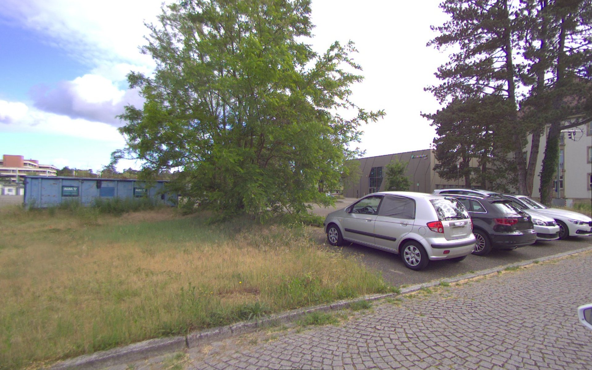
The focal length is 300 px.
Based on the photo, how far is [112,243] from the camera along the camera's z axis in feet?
24.5

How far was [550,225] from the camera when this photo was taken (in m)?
9.11

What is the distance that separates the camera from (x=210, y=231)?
8.80 metres

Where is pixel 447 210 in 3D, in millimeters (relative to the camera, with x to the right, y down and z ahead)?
(3369, 503, 6866)

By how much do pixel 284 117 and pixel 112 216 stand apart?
7972 millimetres

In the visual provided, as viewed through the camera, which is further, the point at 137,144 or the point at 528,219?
the point at 137,144

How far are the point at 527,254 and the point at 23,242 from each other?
12.8 m

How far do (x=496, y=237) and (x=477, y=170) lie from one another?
1665 inches

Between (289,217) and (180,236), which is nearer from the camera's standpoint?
(180,236)

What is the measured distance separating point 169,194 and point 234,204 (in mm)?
5941

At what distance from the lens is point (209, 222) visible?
976 centimetres

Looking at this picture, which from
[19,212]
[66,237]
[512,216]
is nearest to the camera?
[512,216]

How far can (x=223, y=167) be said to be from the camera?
317 inches

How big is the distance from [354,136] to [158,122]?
7.33m

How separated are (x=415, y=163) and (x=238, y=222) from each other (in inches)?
2402

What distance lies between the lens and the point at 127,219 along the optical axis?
37.2 ft

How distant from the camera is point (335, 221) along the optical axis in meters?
7.98

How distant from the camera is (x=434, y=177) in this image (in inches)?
2459

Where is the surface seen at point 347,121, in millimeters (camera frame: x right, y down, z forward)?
(1625, -2089, 10025)

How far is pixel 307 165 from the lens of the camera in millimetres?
9011

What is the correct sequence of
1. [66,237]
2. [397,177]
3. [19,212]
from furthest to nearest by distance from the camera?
[397,177] → [19,212] → [66,237]

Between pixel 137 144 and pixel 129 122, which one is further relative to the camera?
pixel 129 122

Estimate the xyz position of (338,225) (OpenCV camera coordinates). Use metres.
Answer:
(1.04, 0.96, 7.81)
